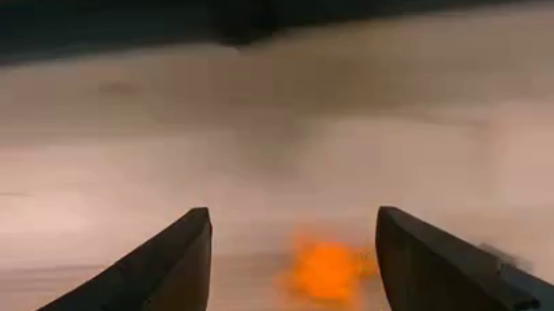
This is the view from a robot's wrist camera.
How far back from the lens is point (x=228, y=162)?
Estimated at 12.5cm.
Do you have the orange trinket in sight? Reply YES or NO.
YES
